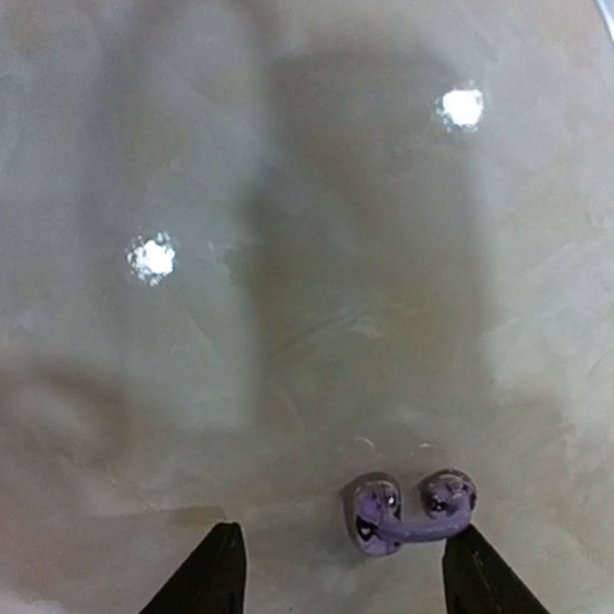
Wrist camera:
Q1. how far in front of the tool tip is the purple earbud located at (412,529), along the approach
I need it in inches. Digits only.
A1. 0.4

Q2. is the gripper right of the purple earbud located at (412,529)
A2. No

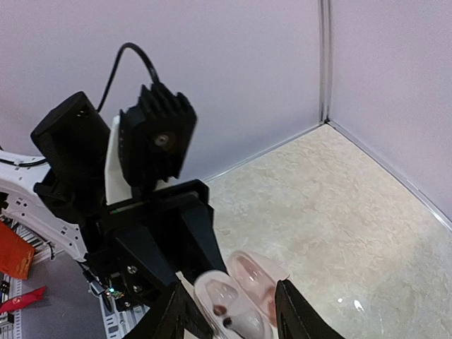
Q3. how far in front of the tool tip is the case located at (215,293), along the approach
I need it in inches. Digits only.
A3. 0.3

